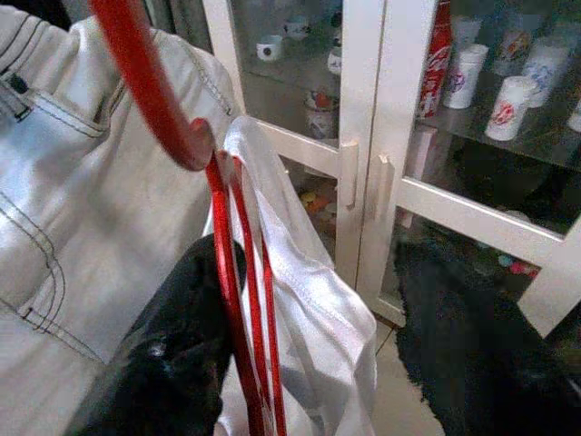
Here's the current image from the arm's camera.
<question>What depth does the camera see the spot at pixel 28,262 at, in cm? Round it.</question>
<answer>20 centimeters</answer>
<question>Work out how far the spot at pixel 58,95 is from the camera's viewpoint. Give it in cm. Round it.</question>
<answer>22 centimeters</answer>
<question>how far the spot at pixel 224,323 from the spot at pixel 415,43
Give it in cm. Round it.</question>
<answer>50 centimeters</answer>
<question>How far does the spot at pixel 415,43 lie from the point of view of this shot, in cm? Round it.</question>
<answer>48 centimeters</answer>
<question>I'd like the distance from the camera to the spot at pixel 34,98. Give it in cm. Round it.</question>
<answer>20 centimeters</answer>
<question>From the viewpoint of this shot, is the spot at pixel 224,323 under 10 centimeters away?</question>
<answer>Yep</answer>
